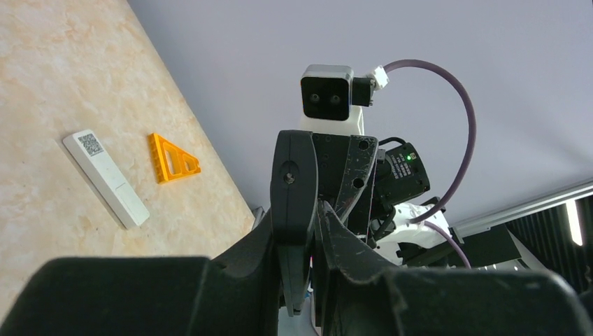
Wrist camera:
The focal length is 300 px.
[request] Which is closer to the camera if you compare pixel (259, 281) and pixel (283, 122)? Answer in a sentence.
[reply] The closer one is pixel (259, 281).
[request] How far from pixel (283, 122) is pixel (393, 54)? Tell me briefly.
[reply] approx 12.7 inches
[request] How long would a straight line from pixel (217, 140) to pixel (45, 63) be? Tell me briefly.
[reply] Estimated: 17.7 inches.
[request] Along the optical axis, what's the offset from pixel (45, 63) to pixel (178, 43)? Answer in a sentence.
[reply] The gap is 13.2 inches.
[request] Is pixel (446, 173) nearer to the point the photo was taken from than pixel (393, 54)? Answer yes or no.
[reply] no
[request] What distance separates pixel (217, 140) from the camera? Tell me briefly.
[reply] Looks like 33.1 inches.
